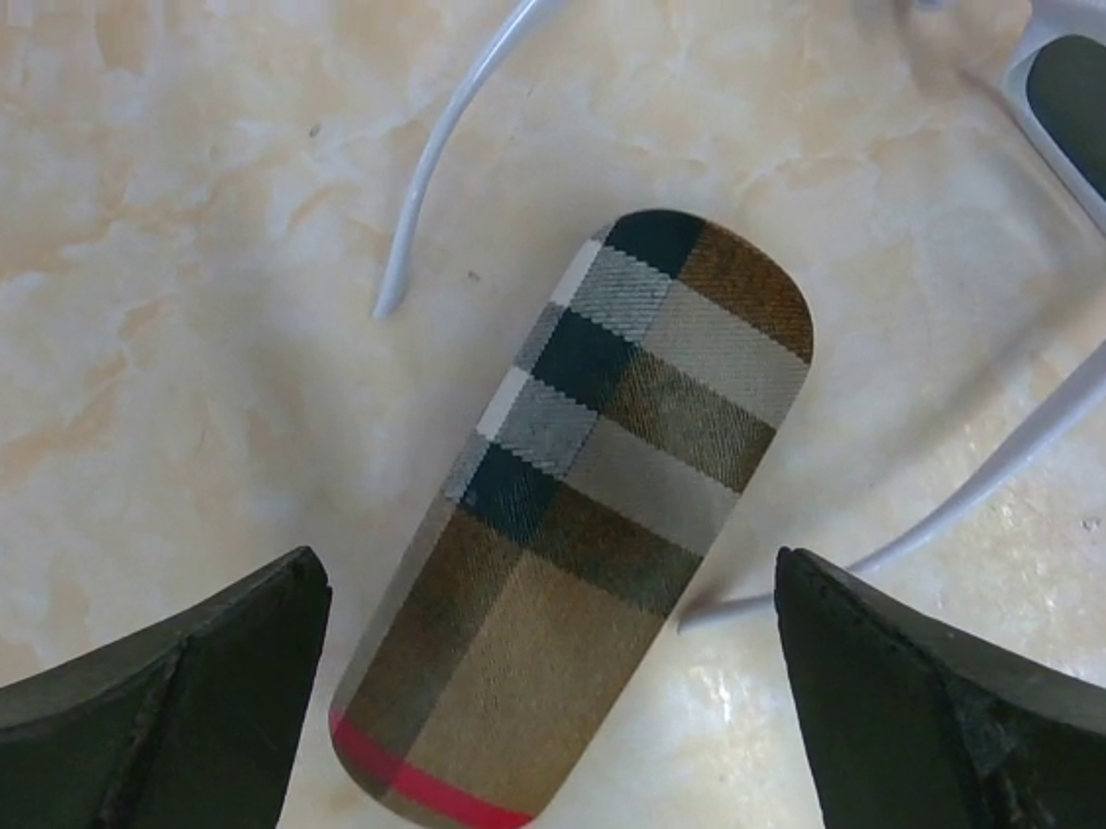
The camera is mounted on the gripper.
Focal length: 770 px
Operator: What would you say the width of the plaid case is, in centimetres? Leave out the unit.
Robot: 5.8
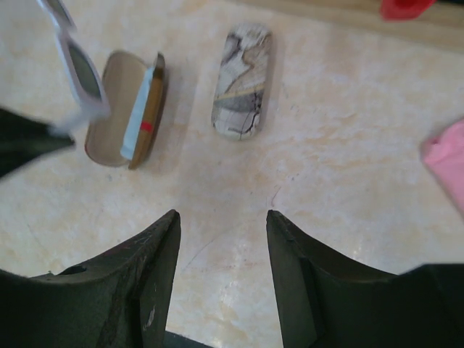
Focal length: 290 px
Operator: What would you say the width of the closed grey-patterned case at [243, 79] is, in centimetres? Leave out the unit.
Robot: 5.9
